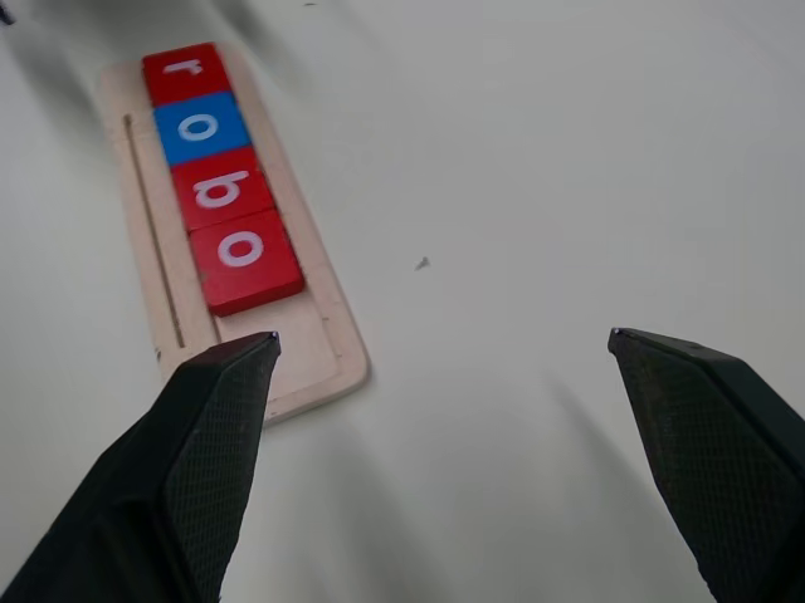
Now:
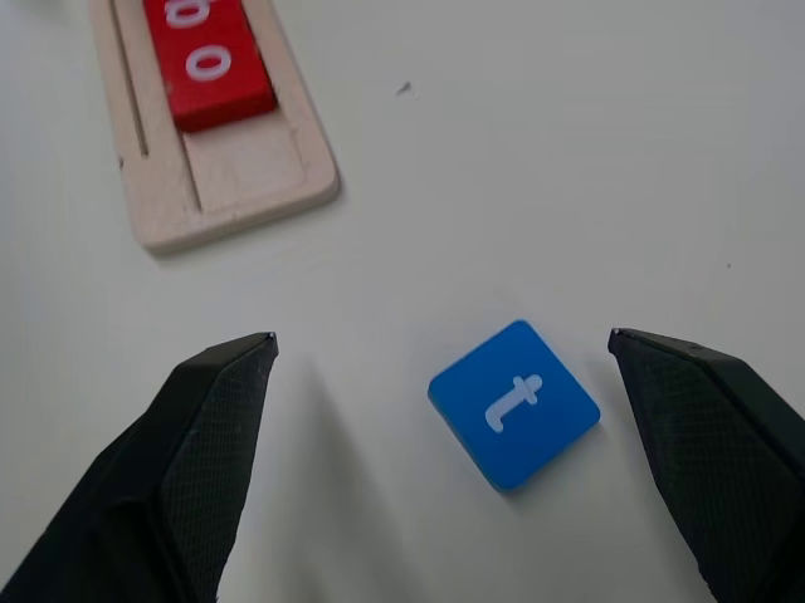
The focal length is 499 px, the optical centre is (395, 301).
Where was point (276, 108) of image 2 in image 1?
[304, 290]
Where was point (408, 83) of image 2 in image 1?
[425, 260]
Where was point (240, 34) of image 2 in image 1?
[269, 219]
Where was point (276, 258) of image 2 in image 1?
[312, 449]
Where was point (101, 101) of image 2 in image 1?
[127, 274]
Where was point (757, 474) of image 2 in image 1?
on the gripper
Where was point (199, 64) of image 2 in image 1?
[231, 251]
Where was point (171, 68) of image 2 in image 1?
[204, 254]
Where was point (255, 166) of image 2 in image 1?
[289, 354]
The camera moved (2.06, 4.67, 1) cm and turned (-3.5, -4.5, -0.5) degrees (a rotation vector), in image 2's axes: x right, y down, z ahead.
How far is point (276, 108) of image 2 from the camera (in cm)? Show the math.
In image 1: (304, 290)
Lens distortion: small
With the camera's turn undone = (304, 290) rotated by (3.5, 4.5, 0.5) degrees = (344, 259)
Disparity in y = 259 - 108 = 151 px
Pixels from centre = 259 - 301 = -42 px
Depth = (focal length × move down - pixels from centre × move ahead) / disparity = (499 × 4.67 - (-42) × 1) / 151 = (2330.33 - (-42)) / 151 = 2372.33 / 151 = 15.7 cm
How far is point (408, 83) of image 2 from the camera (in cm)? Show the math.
In image 1: (425, 260)
Lens distortion: small
With the camera's turn undone = (425, 260) rotated by (3.5, 4.5, 0.5) degrees = (465, 229)
Disparity in y = 229 - 83 = 146 px
Pixels from centre = 229 - 301 = -72 px
Depth = (focal length × move down - pixels from centre × move ahead) / disparity = (499 × 4.67 - (-72) × 1) / 146 = (2330.33 - (-72)) / 146 = 2402.33 / 146 = 16.5 cm
